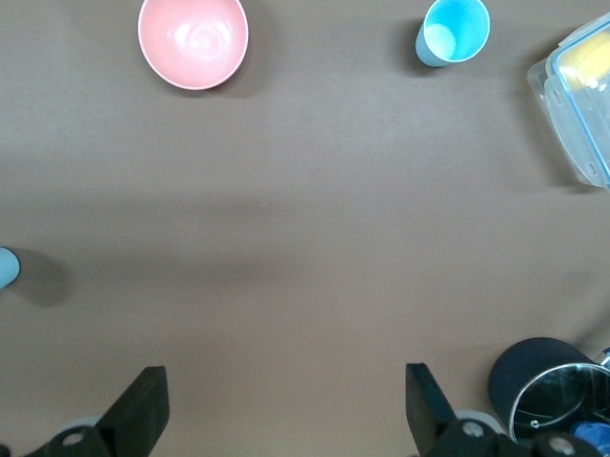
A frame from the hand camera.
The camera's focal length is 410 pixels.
Can you tell how far the dark pot at [560, 398] is from the camera?
=> 593 mm
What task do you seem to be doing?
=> I can't tell for sure, but I may be about to pick up or move some of the kitchenware on the table.
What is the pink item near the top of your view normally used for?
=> It is a bowl, normally used for holding or serving food.
How far away does pixel [226, 52] sit from the point where this was shot?
=> 534 mm
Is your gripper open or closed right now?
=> It's open.
